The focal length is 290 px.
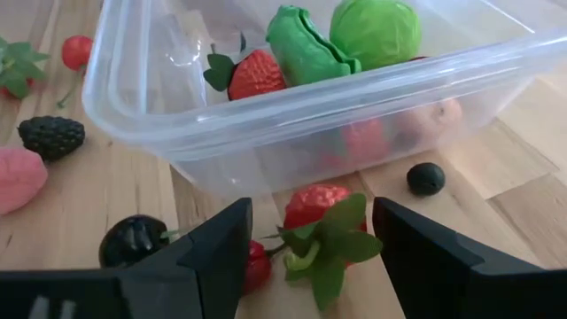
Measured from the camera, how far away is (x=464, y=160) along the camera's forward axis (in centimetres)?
14.1

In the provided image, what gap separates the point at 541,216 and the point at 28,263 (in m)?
0.219

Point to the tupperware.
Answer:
[133, 101]

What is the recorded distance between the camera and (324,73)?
0.138 metres

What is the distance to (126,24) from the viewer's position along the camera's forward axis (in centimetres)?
10.4

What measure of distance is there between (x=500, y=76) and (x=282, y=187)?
9.0cm

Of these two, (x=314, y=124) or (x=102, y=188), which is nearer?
(x=314, y=124)

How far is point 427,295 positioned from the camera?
0.071 m

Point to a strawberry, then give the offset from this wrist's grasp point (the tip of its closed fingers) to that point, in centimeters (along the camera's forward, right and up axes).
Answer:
(321,213), offset (-0.4, 0.1, -0.1)

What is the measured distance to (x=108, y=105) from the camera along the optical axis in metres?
0.074

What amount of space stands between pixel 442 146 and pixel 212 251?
0.128m

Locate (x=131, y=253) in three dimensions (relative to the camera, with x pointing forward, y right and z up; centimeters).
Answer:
(10.3, -5.7, -3.4)

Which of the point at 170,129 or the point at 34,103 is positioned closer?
the point at 170,129

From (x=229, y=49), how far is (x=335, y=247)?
171 millimetres

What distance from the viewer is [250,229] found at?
0.327 ft

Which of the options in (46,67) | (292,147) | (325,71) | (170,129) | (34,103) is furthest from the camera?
(46,67)

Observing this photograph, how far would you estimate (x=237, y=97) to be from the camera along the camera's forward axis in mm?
149

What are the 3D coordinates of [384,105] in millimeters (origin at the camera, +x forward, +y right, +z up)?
(80, 27, 16)

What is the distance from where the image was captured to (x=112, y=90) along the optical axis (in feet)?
0.253
